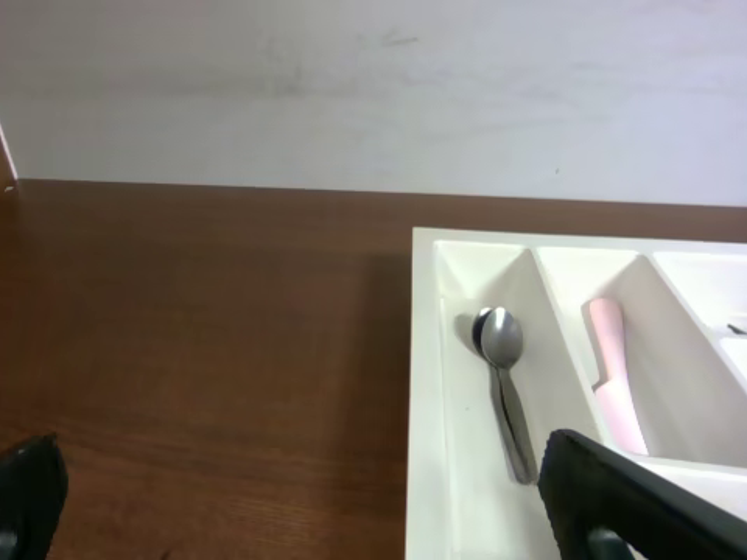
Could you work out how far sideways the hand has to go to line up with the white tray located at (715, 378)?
Right by 23.9 cm
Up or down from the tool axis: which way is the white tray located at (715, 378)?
Down
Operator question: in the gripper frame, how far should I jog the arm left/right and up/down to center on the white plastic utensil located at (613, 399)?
Right by 19.3 cm and down by 13.3 cm
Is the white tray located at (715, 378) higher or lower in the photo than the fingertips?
Higher
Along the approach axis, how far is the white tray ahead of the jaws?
16.8 cm
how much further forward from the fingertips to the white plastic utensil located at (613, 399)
18.0 cm
